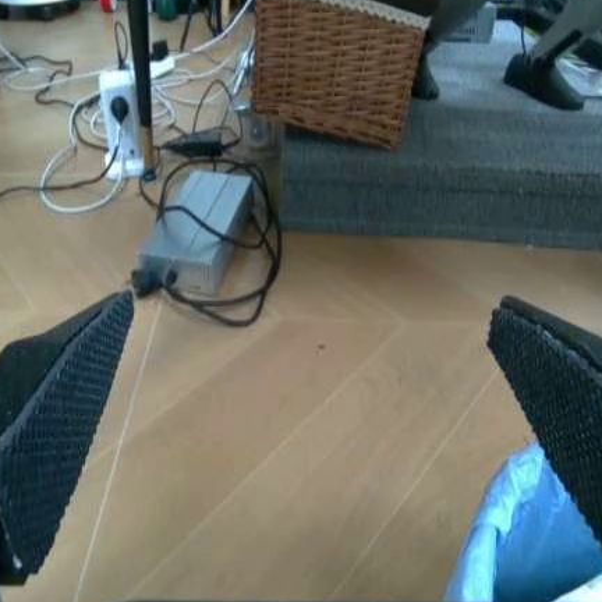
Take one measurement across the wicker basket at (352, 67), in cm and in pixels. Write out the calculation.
Actual span ~ 28.2 cm
Opposite edges: (257, 47), (412, 81)
Span in pixels = sqrt((412 - 257)**2 + (81 - 47)**2) = 159 px
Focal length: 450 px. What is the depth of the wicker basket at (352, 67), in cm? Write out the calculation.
Depth = focal length * actual span / span in pixels = 450 * 28.2 / 159 = 79.8 cm
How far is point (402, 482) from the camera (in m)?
0.532
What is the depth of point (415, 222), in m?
0.860
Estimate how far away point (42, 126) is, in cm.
124.0
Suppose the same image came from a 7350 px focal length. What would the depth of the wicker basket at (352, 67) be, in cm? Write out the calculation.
Depth = focal length * actual span / span in pixels = 7350 * 28.2 / 159 = 1303.6 cm
